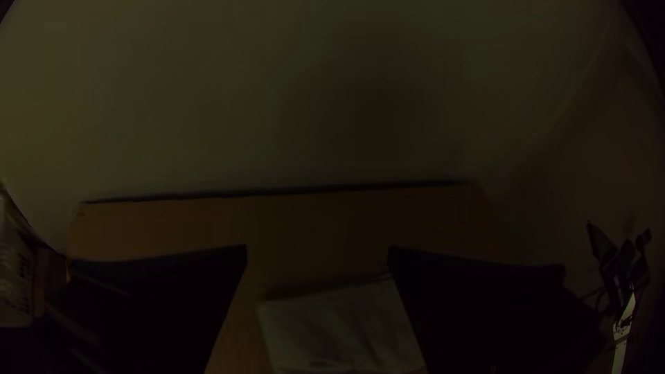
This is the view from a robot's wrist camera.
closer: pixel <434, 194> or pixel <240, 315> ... Pixel <240, 315>.
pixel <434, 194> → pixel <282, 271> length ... 51.8 cm.
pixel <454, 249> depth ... 56.9 cm.
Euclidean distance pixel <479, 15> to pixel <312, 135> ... 39.3 cm.
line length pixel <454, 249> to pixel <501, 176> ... 64.6 cm.
